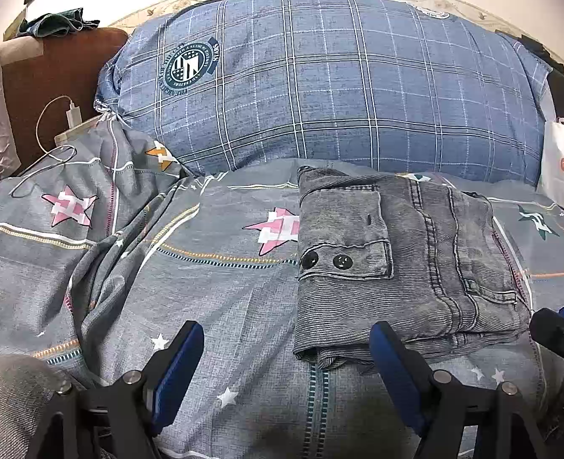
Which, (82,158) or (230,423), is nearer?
(230,423)

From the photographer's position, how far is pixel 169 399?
64mm

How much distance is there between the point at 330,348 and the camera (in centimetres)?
15.2

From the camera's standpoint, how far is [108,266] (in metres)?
0.272

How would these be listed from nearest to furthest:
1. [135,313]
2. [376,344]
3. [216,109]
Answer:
[376,344]
[135,313]
[216,109]

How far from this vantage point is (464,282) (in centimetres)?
16.9

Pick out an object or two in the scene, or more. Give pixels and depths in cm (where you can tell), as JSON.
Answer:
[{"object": "brown headboard", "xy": [54, 72]}, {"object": "large blue plaid pillow", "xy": [329, 84], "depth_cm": 48.4}, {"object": "grey denim pants", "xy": [405, 262], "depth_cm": 17.9}, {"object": "star-patterned bed sheet", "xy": [210, 296], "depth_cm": 23.8}]

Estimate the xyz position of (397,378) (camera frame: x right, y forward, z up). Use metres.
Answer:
(0.041, 0.074, -0.052)

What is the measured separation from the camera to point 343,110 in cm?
49.5

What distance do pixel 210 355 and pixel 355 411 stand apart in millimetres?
124

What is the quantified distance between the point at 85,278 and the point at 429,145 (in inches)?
26.27

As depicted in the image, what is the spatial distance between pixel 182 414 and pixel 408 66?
693 mm

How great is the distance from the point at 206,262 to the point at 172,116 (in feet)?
1.405

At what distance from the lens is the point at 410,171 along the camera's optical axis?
52.9cm

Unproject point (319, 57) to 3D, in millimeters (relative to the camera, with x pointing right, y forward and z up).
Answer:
(79, 470, 375)

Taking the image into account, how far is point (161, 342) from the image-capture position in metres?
0.199

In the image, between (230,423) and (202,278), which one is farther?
(202,278)

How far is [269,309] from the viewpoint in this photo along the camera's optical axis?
0.718 ft
